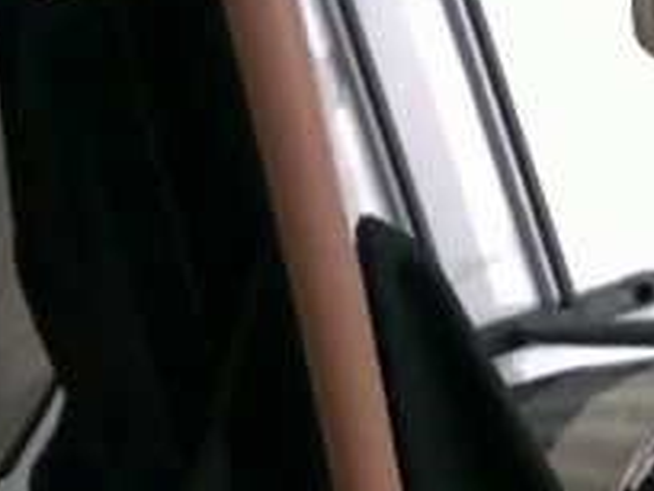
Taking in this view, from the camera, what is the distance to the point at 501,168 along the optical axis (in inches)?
47.44

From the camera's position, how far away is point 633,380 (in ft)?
2.82

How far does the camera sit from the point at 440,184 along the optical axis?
46.65 inches

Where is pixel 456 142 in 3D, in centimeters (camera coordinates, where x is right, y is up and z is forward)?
(14.5, 11.5, 119.5)

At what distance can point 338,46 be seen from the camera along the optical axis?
1156 millimetres

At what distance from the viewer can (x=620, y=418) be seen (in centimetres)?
79.6

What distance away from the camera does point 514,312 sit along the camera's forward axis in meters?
1.19

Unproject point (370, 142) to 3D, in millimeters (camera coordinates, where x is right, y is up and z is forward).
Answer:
(46, 112, 1163)

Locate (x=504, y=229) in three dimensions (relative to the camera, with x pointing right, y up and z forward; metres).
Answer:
(0.200, 0.017, 1.202)

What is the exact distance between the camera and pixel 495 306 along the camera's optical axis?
118.9 cm

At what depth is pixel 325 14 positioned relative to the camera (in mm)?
1153

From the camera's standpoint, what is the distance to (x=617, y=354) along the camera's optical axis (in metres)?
1.07
